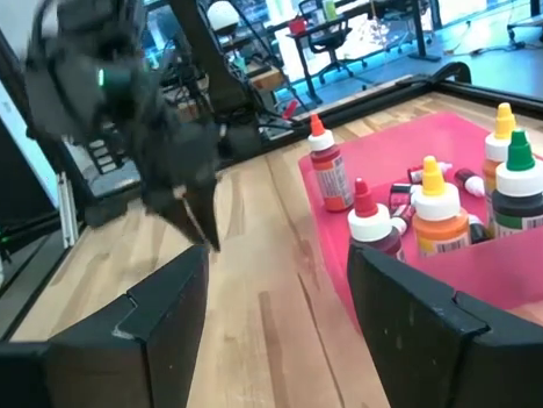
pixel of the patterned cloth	No patterned cloth visible.
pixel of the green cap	520,154
